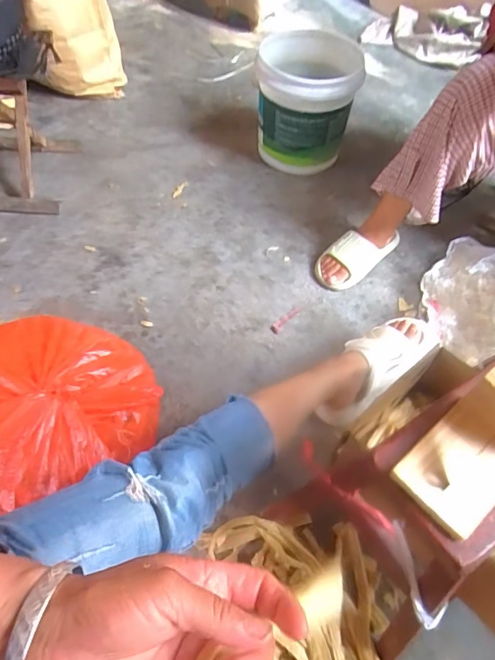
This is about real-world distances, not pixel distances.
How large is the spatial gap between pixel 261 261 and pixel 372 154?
526mm

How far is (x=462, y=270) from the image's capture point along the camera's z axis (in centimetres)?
109.2

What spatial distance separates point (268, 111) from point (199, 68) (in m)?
0.614

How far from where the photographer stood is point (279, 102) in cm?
122.8

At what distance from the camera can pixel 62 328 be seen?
34.20 inches

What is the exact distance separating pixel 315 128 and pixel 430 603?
43.31 inches

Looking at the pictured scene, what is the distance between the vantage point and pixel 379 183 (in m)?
1.070

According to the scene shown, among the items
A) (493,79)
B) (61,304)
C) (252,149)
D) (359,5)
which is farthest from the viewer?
(359,5)

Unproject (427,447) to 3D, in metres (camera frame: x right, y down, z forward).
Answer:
(0.157, 0.103, 0.424)

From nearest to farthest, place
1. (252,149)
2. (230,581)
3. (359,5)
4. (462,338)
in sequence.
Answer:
(230,581), (462,338), (252,149), (359,5)

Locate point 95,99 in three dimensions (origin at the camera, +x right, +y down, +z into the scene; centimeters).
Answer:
(-47.6, -72.2, 154.7)

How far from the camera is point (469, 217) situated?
1301 mm

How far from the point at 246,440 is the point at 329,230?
75.1cm

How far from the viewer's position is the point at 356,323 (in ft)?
3.549

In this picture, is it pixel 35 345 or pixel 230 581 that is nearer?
pixel 230 581

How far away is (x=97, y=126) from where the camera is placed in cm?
148.2

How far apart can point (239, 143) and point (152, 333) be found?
0.731 m

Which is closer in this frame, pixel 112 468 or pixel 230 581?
pixel 230 581

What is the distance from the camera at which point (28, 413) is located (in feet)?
2.451

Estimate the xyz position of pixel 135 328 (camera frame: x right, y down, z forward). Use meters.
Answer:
(-0.239, -0.004, 1.047)

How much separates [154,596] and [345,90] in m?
1.250

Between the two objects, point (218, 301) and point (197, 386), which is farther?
point (218, 301)

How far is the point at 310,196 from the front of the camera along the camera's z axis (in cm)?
133.0
